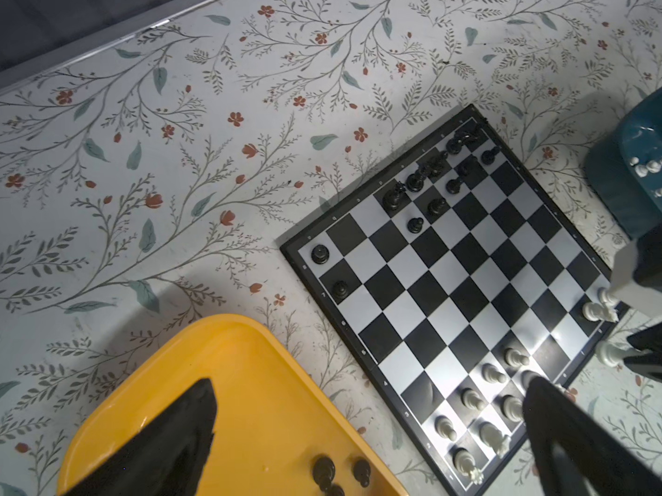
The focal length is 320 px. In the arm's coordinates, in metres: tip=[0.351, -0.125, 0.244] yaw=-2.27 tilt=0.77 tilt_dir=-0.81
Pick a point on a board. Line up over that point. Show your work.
Board: pixel (476, 286)
Going straight down, the gripper lands at: (340, 343)
Offset right in the picture ≈ 0.141 m
Offset up in the picture ≈ 0.051 m
Picture right, in the arm's axes = (cos(yaw), sin(yaw)) = (cos(-2.27), sin(-2.27)) = (-0.644, -0.765)
Picture up, in the arm's axes = (-sin(yaw), cos(yaw)) = (0.765, -0.644)
Move = offset right * picture right + offset up * picture up = 0.141 * (-0.644, -0.765) + 0.051 * (0.765, -0.644) = (-0.052, -0.141) m
Goal = tip + move = (0.351, -0.125) + (-0.052, -0.141) = (0.299, -0.266) m
Length of the move = sqrt((-0.052)^2 + (-0.141)^2) = 0.150 m
Lined up before the move (within 0.02 m)? 0.150 >= 0.02, so no
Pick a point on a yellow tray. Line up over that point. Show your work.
Yellow tray: pixel (280, 424)
Going straight down, the gripper lands at: (340, 343)
Offset right in the picture ≈ -0.055 m
Offset up in the picture ≈ -0.064 m
Picture right, in the arm's axes = (cos(yaw), sin(yaw)) = (cos(-2.27), sin(-2.27)) = (-0.644, -0.765)
Picture up, in the arm's axes = (-sin(yaw), cos(yaw)) = (0.765, -0.644)
Move = offset right * picture right + offset up * picture up = -0.055 * (-0.644, -0.765) + (-0.064) * (0.765, -0.644) = (-0.014, 0.083) m
Goal = tip + move = (0.351, -0.125) + (-0.014, 0.083) = (0.337, -0.042) m
Length of the move = sqrt((-0.014)^2 + 0.083^2) = 0.084 m
Lined up before the move (within 0.02 m)? 0.084 >= 0.02, so no
